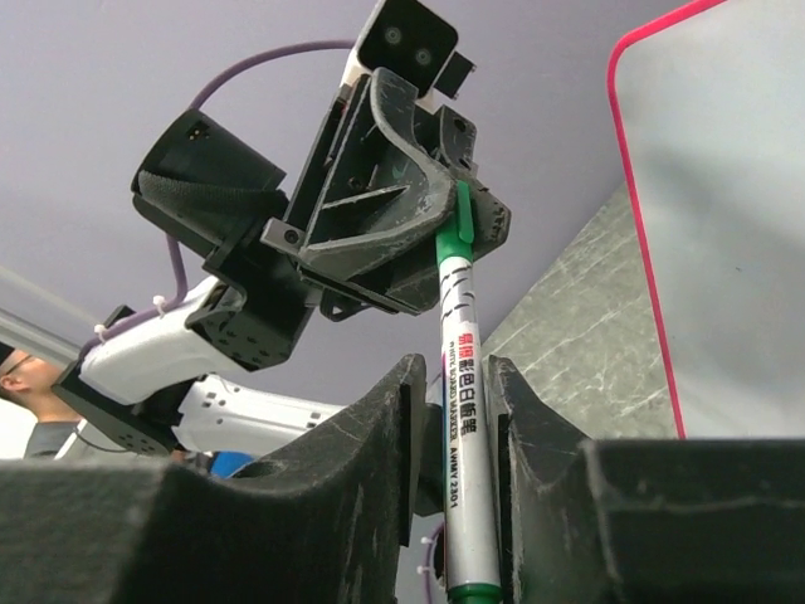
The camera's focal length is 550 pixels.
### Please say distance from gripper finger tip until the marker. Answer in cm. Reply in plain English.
Looks like 6.1 cm.

